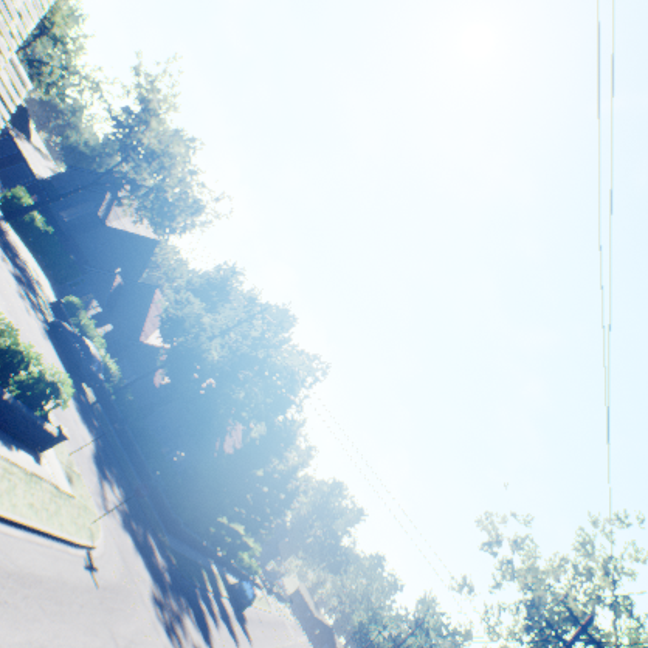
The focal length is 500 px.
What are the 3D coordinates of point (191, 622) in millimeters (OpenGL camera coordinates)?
(-5732, -13424, -24453)

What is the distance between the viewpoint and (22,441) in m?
16.8

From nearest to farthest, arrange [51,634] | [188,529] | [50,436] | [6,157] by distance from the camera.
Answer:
[51,634] → [50,436] → [188,529] → [6,157]

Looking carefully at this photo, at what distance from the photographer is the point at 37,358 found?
15.7 metres

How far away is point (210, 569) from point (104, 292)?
27.4m

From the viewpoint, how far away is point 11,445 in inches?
621

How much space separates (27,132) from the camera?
254ft

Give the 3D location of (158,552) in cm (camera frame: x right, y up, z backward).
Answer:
(-780, -1109, -2645)

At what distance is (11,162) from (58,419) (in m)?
51.5

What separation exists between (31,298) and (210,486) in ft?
54.9

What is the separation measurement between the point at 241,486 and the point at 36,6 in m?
28.4

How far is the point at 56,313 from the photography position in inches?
1547

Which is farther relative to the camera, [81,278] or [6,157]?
[6,157]

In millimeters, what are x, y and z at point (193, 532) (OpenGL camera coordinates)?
(-8259, -13588, -35173)

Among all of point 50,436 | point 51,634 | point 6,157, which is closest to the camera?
point 51,634

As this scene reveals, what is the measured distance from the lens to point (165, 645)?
61.7 ft

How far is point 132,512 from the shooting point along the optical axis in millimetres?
26212

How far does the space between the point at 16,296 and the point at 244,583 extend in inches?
1107

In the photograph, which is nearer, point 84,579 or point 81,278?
point 84,579

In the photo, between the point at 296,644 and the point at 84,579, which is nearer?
the point at 84,579

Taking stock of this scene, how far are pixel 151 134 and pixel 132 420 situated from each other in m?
27.9

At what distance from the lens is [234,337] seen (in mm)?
39166

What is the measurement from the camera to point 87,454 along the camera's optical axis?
24167mm
